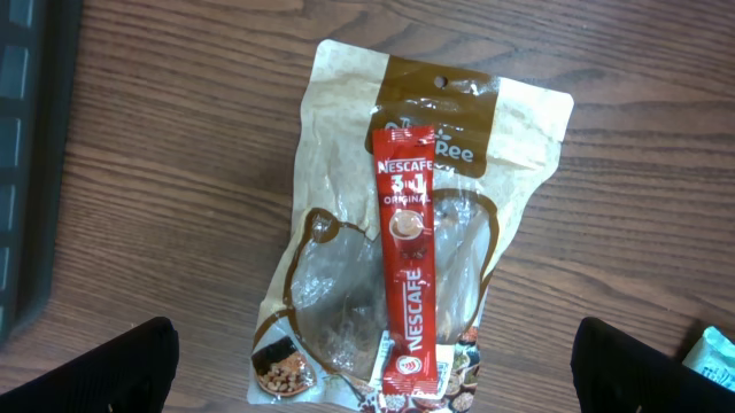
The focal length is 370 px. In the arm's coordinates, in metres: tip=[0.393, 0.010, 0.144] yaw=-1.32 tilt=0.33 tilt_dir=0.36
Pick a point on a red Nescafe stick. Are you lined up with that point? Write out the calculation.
Red Nescafe stick: at (402, 145)
Going straight down, the gripper lands at: (374, 238)
Gap right in the picture ≈ 0.015 m
Gap up in the picture ≈ 0.053 m
Picture right, in the arm's axes = (cos(yaw), sin(yaw)) = (cos(-1.32), sin(-1.32)) = (0.248, -0.969)
Picture up, in the arm's axes = (-sin(yaw), cos(yaw)) = (0.969, 0.248)
Move = gap right × picture right + gap up × picture up = 0.015 × (0.248, -0.969) + 0.053 × (0.969, 0.248) = (0.055, -0.001) m
New position = tip + move = (0.393, 0.010) + (0.055, -0.001) = (0.448, 0.009) m
Distance to move = √(0.055² + (-0.001)²) = 0.055 m
Lined up (within 0.02 m)? 0.055 ≥ 0.02, so no
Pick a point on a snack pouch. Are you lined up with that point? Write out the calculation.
Snack pouch: at (496, 118)
Going straight down, the gripper lands at: (374, 238)
Gap right in the picture ≈ 0.070 m
Gap up in the picture ≈ 0.070 m
Picture right, in the arm's axes = (cos(yaw), sin(yaw)) = (cos(-1.32), sin(-1.32)) = (0.248, -0.969)
Picture up, in the arm's axes = (-sin(yaw), cos(yaw)) = (0.969, 0.248)
Move = gap right × picture right + gap up × picture up = 0.070 × (0.248, -0.969) + 0.070 × (0.969, 0.248) = (0.085, -0.050) m
New position = tip + move = (0.393, 0.010) + (0.085, -0.050) = (0.478, -0.040) m
Distance to move = √(0.085² + (-0.050)²) = 0.099 m
Lined up (within 0.02 m)? 0.099 ≥ 0.02, so no
